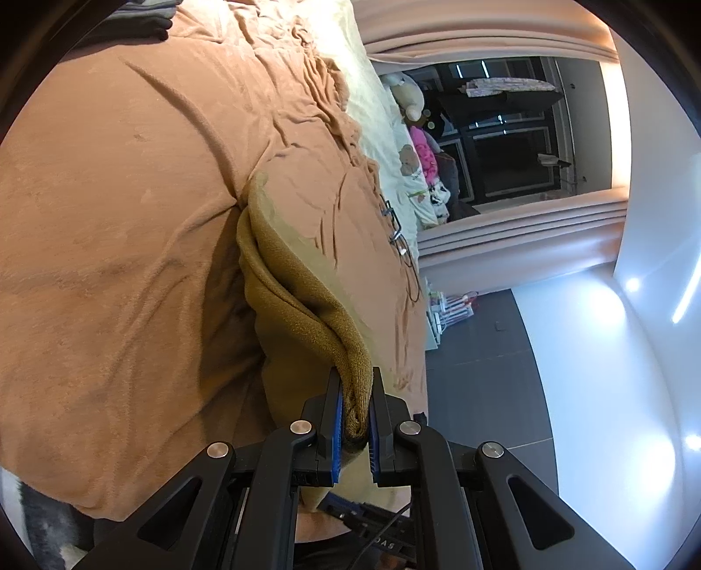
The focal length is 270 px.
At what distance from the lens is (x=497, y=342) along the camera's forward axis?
1.821m

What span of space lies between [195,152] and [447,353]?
6.588 feet

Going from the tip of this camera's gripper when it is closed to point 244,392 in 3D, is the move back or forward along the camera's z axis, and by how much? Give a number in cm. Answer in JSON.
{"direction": "forward", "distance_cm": 8.8}

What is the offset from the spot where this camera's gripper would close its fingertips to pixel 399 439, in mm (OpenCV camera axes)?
(15, 6, -57)

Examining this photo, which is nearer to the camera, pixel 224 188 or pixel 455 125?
pixel 224 188

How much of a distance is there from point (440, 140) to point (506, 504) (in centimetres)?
271.0

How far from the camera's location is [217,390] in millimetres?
190

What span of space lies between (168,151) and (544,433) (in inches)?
79.61

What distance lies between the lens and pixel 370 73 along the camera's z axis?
0.874 m

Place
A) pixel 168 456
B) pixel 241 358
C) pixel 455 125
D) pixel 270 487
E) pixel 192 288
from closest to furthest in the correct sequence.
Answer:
pixel 270 487, pixel 168 456, pixel 192 288, pixel 241 358, pixel 455 125

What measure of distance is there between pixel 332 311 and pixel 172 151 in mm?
223

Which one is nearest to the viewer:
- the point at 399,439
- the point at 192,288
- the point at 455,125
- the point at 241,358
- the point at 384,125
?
the point at 399,439

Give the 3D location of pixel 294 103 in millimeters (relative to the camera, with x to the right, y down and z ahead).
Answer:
(-119, -413, 433)

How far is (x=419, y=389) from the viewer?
0.932 meters

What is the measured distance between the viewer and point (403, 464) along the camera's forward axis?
0.066 meters

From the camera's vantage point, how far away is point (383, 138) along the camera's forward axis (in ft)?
3.099

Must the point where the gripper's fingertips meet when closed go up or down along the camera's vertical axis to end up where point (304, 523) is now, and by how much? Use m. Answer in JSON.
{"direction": "down", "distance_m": 0.223}

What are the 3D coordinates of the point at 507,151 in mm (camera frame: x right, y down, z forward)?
(1563, -1539, 2056)

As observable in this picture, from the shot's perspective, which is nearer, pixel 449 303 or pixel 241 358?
pixel 241 358

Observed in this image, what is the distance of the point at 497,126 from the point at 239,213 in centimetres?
275.2

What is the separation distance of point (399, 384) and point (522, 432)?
1284 mm

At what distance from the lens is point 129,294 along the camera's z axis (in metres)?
0.136

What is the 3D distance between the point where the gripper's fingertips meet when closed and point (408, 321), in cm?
79.4

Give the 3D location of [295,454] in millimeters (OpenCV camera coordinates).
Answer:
(-16, 43, 68)

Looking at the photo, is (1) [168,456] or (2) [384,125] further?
(2) [384,125]

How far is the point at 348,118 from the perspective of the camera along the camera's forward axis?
0.698m

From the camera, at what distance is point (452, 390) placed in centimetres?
172.6
